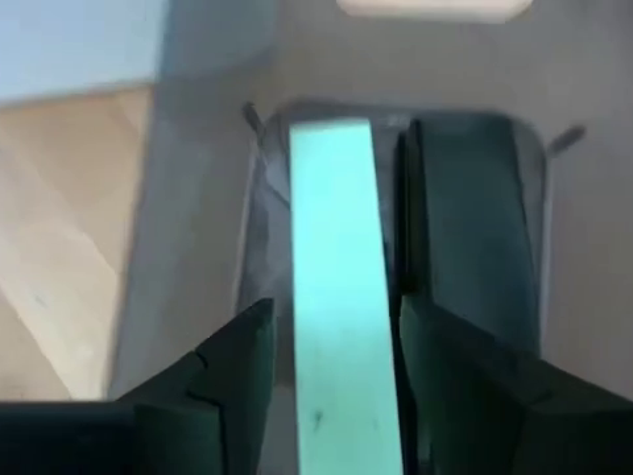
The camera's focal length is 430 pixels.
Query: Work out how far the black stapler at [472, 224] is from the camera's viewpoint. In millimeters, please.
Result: 125 millimeters
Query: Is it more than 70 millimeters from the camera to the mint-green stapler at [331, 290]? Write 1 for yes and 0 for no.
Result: 1
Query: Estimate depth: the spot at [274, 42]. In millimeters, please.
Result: 194 millimeters
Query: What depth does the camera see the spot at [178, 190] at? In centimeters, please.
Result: 18.7 centimeters
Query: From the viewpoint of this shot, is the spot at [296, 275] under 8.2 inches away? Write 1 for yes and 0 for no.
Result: 1
